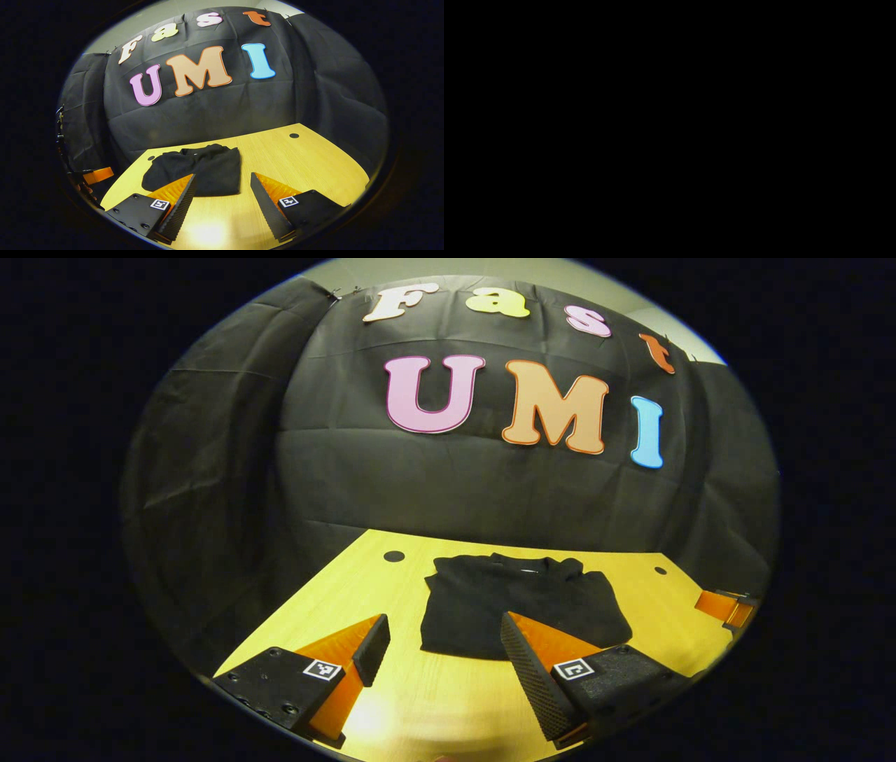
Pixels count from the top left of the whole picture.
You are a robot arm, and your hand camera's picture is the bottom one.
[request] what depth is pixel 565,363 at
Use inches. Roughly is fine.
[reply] 18
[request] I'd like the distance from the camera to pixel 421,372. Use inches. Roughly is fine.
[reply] 22
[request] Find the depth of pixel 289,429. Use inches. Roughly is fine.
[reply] 23
